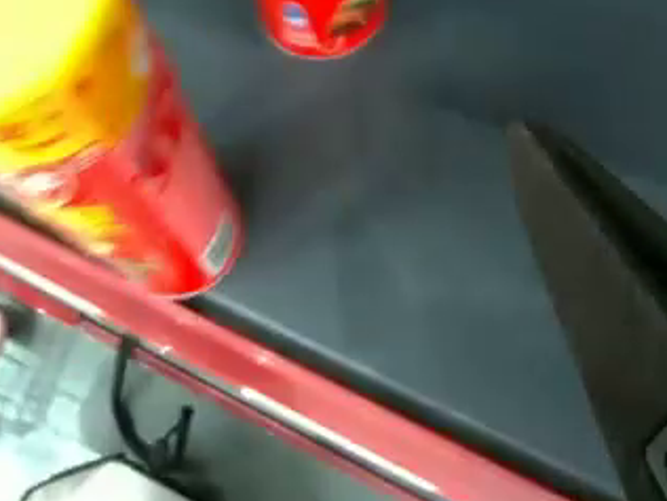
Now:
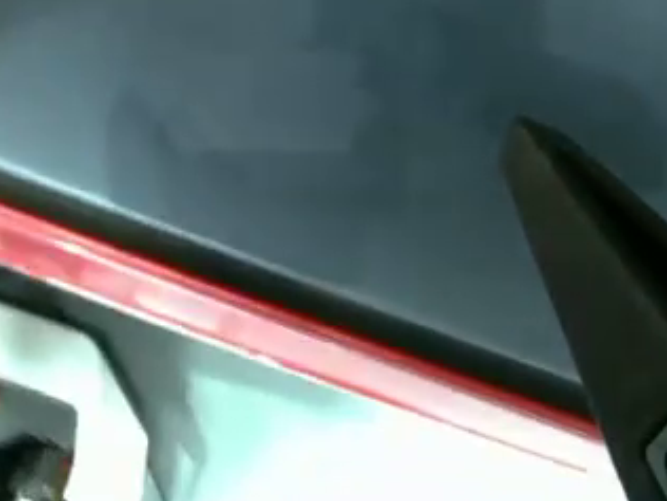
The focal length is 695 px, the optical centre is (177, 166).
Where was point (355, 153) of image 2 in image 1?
[541, 353]
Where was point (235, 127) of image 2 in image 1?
[453, 327]
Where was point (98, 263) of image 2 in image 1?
[355, 409]
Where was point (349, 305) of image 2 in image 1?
[539, 464]
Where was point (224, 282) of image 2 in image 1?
[445, 435]
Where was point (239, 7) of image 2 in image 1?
[456, 247]
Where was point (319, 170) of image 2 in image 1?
[515, 362]
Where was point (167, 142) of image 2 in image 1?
[406, 332]
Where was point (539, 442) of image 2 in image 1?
out of view
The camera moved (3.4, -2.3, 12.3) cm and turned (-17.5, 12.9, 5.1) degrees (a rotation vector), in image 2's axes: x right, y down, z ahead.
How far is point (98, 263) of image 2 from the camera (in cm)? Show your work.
Same point in image 1: (355, 409)
Lens distortion: small
Without the rotation = (355, 409) rotated by (17.5, -12.9, -5.1) degrees = (199, 175)
Disparity in x = 199 − 98 = 101 px
Pixels from centre = 199 − 177 = 22 px
Depth = (focal length × move right − pixels from centre × move ahead) ÷ disparity = (695 × 3.4 − 22 × 12.3) ÷ 101 = (2363 − 270.6) ÷ 101 = 2092.4 ÷ 101 = 20.7 cm
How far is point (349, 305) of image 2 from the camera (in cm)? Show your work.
Same point in image 1: (539, 464)
Lens distortion: small
Without the rotation = (539, 464) rotated by (17.5, -12.9, -5.1) degrees = (353, 200)
Disparity in y = 200 − 305 = -105 px
Pixels from centre = 200 − 166 = 34 px
Depth = (focal length × move down − pixels from centre × move ahead) ÷ disparity = (695 × (-2.3) − 34 × 12.3) ÷ (-105) = (-1598.5 − 418.2) ÷ (-105) = -2016.7 ÷ (-105) = 19.2 cm
